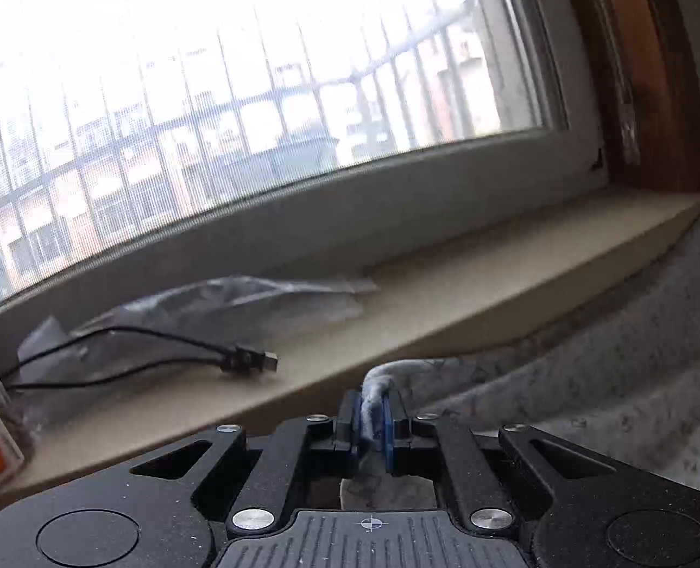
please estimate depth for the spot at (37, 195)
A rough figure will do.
~10 in

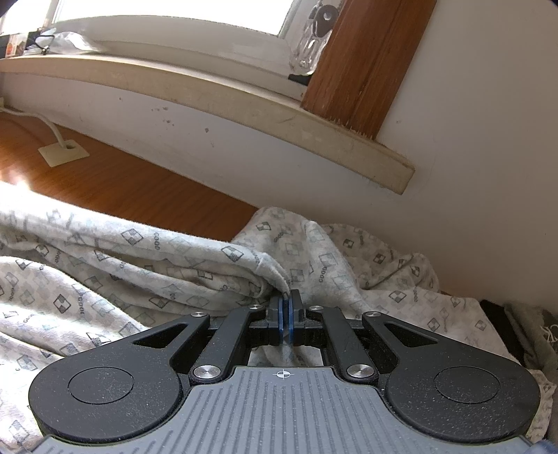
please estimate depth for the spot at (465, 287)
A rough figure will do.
~11 in

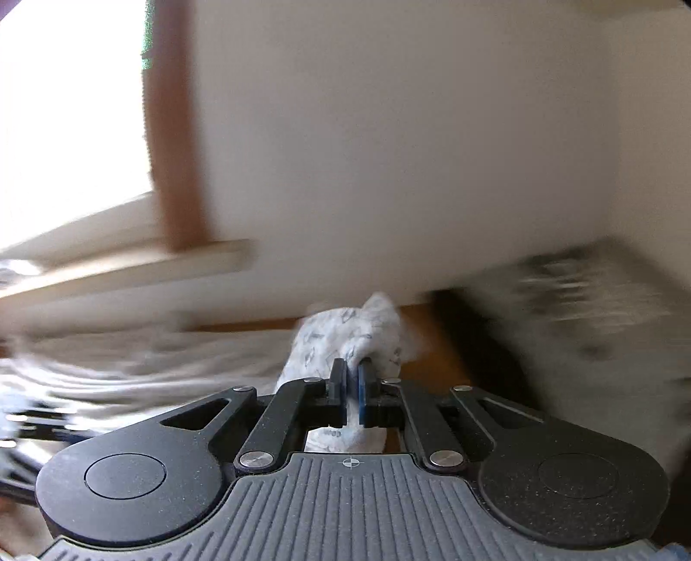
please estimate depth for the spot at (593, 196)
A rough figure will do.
~15 in

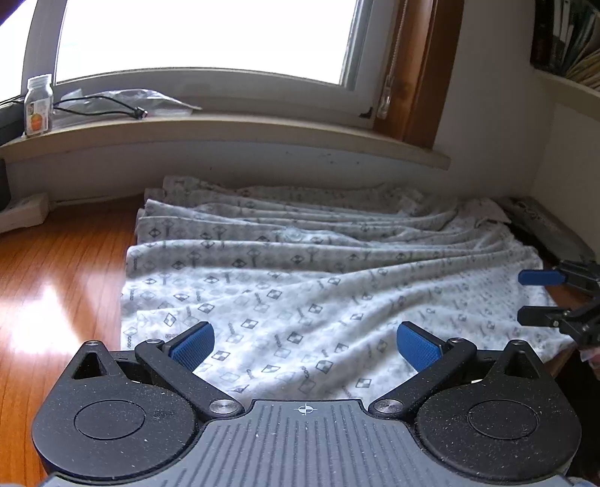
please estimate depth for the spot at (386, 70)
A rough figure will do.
~18 in

